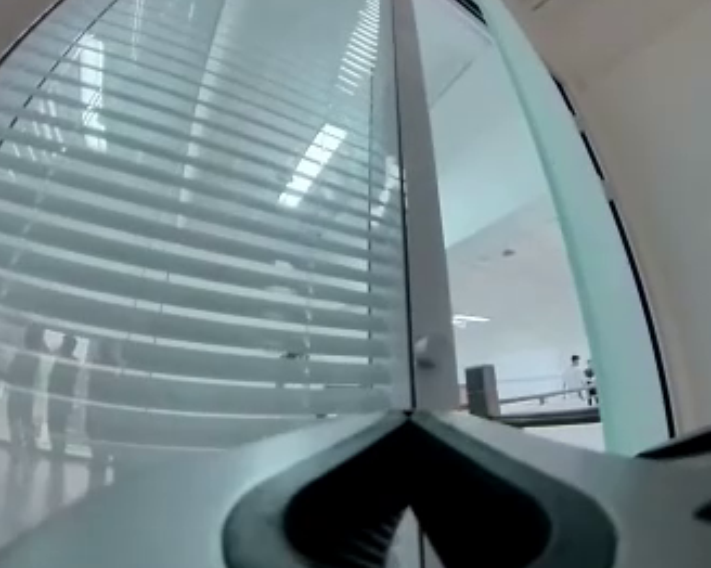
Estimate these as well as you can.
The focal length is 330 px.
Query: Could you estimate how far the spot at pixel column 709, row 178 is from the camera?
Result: 28.8 inches.
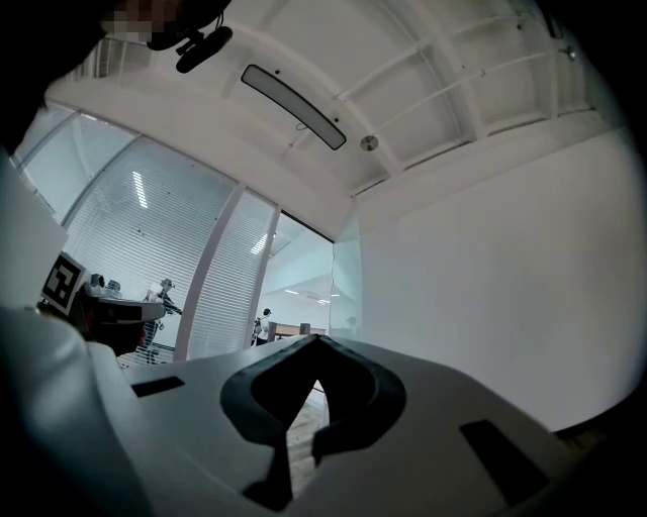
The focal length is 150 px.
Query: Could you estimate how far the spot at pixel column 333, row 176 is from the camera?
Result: 103.9 inches.
